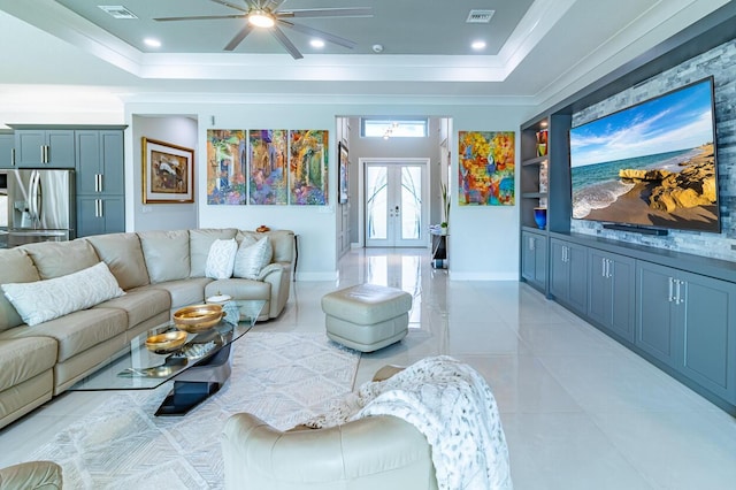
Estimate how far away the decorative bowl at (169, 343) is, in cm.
254.7
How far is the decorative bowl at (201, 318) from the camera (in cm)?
288.7
